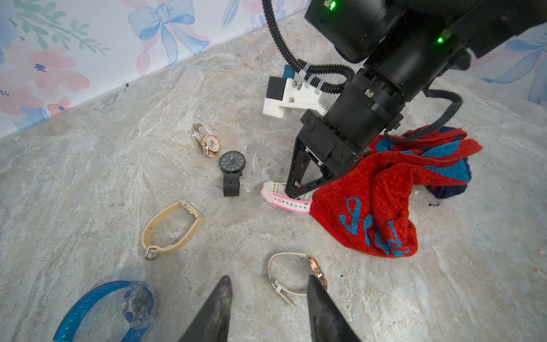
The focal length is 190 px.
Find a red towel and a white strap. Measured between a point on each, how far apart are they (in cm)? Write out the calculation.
Red towel: pixel (359, 207), depth ≈ 26.1 cm
White strap: pixel (272, 193), depth ≈ 26.1 cm
Difference in the image plane ≈ 12.1 cm
Depth difference = 26.1 − 26.1 = 0.0 cm
Distance = √(difference in the image plane² + depth difference²) = √(12.1² + 0.0²) = 12.1 cm
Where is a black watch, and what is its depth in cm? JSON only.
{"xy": [232, 159], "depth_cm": 29.5}
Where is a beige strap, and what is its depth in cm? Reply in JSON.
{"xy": [164, 214], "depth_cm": 24.9}
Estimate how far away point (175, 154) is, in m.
0.314
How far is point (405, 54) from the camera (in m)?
0.142
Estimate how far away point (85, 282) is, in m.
0.221
